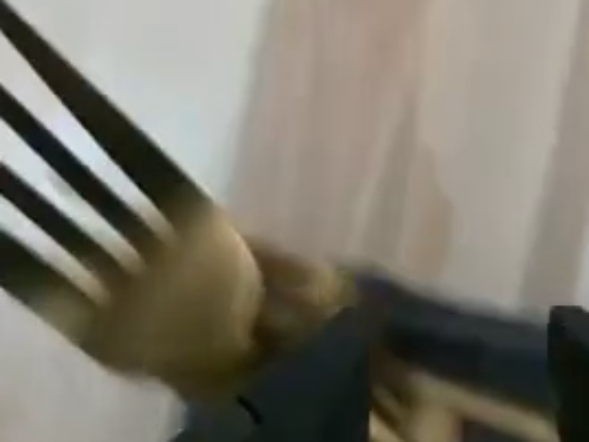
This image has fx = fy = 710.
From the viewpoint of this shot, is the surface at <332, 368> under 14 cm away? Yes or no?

yes

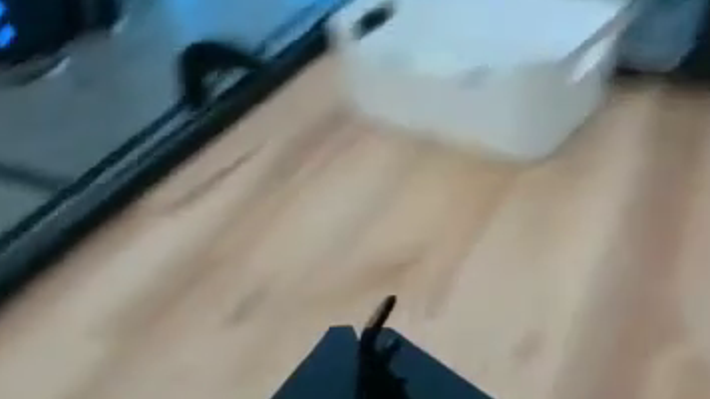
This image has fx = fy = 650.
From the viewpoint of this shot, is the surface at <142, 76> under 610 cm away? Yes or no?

yes

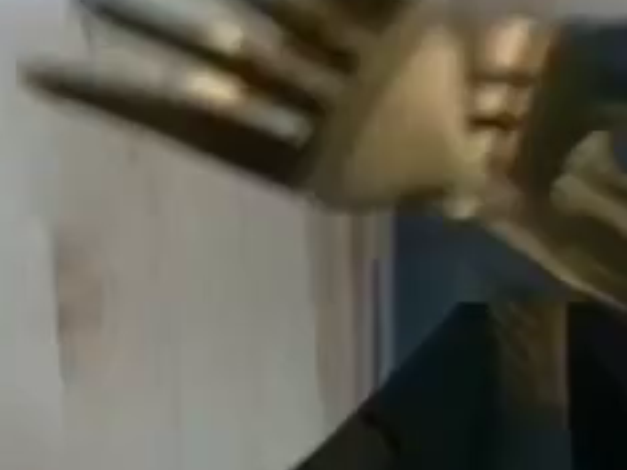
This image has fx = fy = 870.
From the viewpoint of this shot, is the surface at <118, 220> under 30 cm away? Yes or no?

yes

